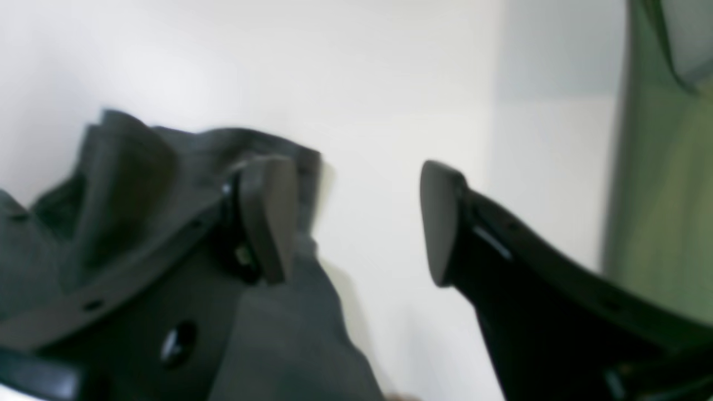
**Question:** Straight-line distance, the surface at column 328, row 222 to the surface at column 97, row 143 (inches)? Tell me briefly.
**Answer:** Somewhere around 5.9 in.

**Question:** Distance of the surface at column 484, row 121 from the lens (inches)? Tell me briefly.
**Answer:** About 9.2 in.

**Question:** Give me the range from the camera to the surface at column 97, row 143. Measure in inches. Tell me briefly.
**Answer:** Estimated at 7.3 in.

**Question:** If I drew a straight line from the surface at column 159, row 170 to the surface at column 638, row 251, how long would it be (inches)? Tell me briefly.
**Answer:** Roughly 13.2 in.

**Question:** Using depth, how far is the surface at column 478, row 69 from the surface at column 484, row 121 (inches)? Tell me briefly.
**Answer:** About 1.8 in, straight-line.

